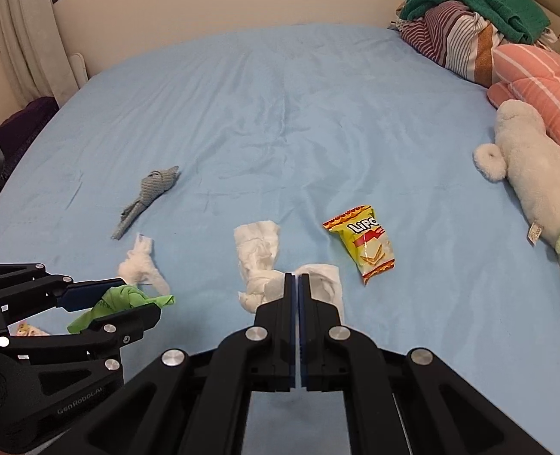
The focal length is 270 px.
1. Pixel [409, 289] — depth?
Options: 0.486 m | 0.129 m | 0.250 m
0.250 m
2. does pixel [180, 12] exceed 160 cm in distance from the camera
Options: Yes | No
No
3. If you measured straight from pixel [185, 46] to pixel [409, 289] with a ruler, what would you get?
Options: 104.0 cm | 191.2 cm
104.0 cm
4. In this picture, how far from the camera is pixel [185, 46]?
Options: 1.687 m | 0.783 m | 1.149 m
0.783 m
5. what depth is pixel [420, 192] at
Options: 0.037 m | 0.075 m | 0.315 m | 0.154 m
0.315 m
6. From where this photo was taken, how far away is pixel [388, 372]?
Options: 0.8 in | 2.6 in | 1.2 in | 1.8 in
2.6 in
